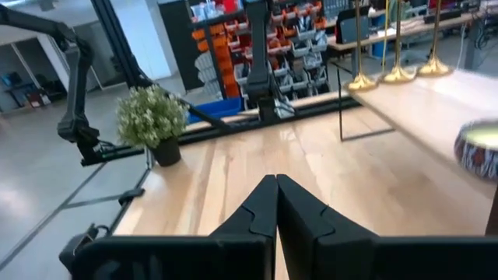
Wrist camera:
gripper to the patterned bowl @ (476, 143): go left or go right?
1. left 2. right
2
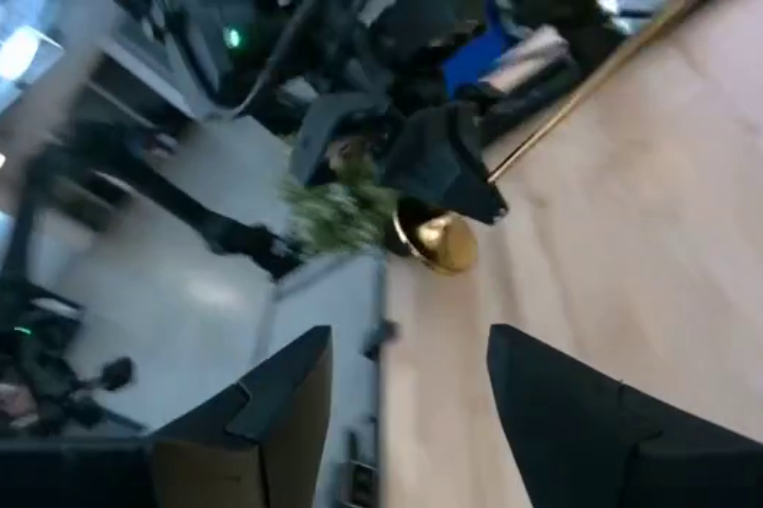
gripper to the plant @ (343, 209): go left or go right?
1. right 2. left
2
